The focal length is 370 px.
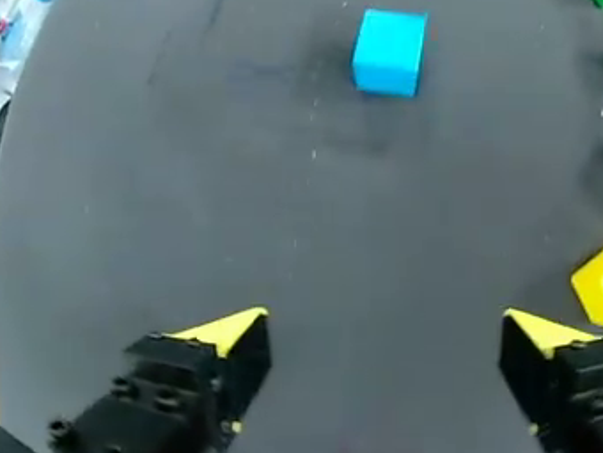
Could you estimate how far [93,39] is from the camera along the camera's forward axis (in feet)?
0.77

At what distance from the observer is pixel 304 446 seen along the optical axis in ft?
0.58

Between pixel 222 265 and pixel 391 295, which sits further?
pixel 222 265

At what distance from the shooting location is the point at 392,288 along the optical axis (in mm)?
173

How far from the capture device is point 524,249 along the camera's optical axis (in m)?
0.16

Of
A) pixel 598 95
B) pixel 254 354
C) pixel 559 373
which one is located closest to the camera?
pixel 559 373

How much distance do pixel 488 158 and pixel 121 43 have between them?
0.838 ft

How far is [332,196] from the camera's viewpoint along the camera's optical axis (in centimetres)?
18.3

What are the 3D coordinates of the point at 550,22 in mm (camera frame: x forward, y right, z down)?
(160, 144, -120)

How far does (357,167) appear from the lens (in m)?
0.18

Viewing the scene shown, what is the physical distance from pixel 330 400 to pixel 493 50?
0.678 ft

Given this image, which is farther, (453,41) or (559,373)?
(453,41)

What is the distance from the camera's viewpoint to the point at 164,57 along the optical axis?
0.706ft

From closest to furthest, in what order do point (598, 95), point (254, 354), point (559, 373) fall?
1. point (559, 373)
2. point (254, 354)
3. point (598, 95)

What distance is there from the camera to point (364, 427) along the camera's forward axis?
17.1 cm

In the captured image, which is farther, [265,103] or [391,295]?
[265,103]

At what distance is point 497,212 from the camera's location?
0.536 ft

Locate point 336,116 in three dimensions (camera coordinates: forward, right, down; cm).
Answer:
(18.6, 1.7, -5.6)

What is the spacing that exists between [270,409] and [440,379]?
0.292 feet

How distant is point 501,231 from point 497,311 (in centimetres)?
4.0

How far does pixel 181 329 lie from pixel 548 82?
0.804 feet

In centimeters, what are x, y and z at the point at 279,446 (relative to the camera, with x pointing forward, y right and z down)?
(18.1, -1.8, 12.1)

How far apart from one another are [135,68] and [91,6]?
4.22 inches
